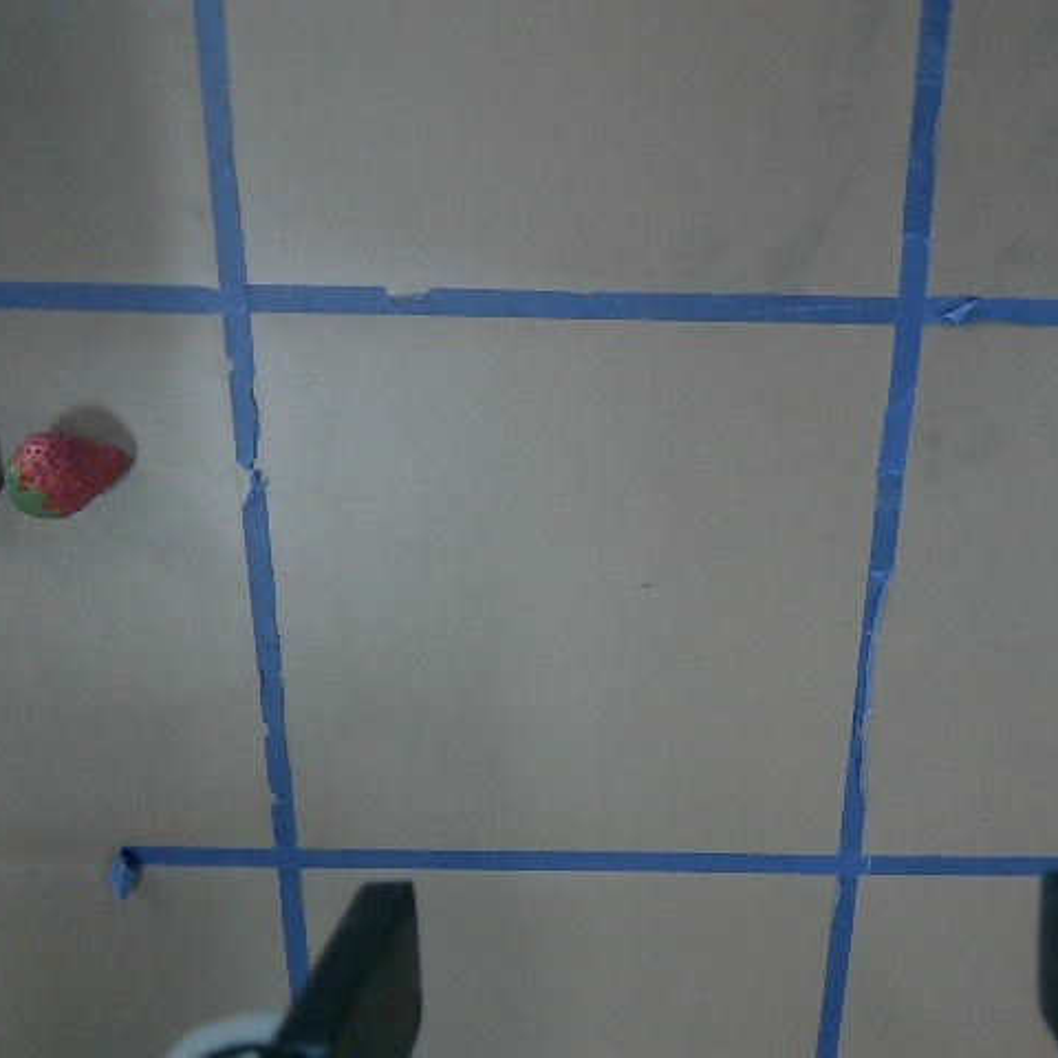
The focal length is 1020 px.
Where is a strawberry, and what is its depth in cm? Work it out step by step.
Position in the image: (60, 472)
Opposite edges: (68, 435), (68, 514)
Span in pixels = 514 - 435 = 79 px
Real span ≈ 2.9 cm
Distance = focal length × real span / span in pixels = 1020 × 2.9 / 79 = 37.4 cm
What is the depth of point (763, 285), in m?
0.367
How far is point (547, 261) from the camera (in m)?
0.364
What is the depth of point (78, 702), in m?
0.417
